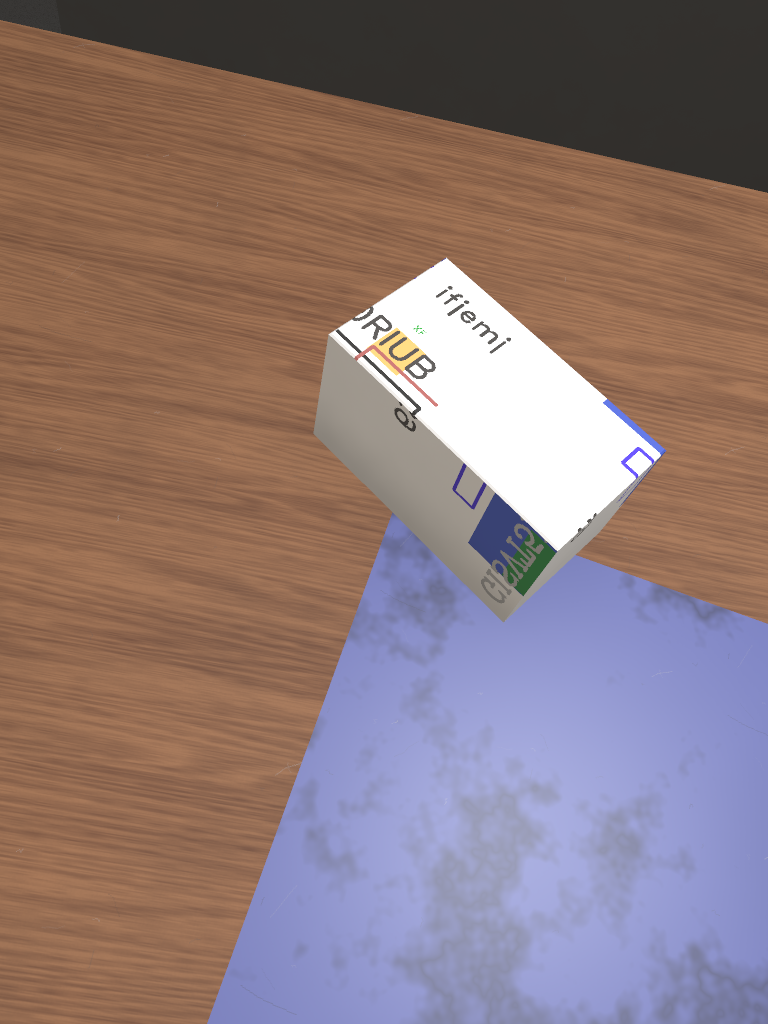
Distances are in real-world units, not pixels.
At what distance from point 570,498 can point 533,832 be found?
130mm

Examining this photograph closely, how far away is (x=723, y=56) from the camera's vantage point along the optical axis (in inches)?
26.16

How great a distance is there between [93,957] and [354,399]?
0.22 m

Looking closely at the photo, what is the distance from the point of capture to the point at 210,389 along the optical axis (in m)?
0.42

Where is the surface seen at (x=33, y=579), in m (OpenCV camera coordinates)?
(-0.142, 0.027, 0.361)

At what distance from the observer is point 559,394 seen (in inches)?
13.84

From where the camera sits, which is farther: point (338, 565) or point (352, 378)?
point (338, 565)

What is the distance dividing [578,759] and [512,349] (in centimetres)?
16.7

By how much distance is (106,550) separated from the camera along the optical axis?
1.220 feet

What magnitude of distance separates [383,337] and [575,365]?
0.472 ft

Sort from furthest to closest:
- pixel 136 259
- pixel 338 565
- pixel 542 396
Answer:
pixel 136 259, pixel 338 565, pixel 542 396

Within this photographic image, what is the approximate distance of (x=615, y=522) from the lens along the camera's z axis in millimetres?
416

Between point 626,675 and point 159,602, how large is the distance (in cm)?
19.8

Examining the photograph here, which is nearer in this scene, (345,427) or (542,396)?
(542,396)

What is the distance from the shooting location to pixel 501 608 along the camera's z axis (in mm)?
376

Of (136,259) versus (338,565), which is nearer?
(338,565)

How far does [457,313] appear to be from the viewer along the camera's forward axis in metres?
0.36

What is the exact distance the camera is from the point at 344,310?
0.45m

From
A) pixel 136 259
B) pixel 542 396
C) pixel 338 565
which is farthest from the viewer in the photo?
pixel 136 259

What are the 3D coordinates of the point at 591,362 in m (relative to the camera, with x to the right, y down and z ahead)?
(0.107, -0.077, 0.459)

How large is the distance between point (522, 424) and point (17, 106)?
0.34 m

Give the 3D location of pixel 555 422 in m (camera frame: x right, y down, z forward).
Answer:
(0.066, -0.035, 0.345)

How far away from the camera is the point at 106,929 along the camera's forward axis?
30.8 cm
